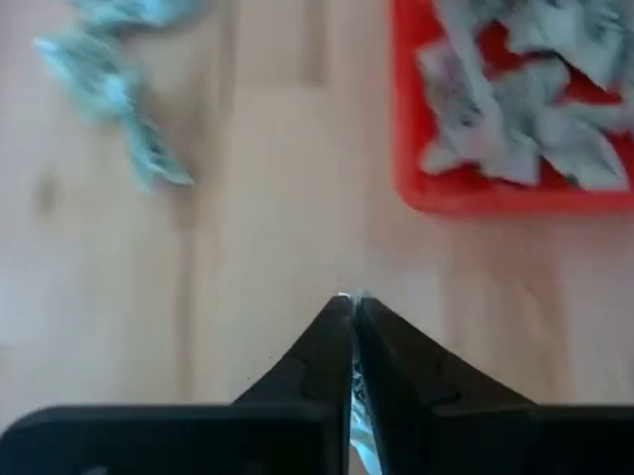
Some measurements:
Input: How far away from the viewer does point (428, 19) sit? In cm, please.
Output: 18.2
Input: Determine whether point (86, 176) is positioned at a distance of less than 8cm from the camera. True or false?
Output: false
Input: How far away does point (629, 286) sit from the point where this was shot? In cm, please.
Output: 15.5
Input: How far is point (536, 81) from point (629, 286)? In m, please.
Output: 0.084
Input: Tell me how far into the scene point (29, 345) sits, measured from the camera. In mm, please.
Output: 174
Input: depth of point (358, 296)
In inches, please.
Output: 6.5
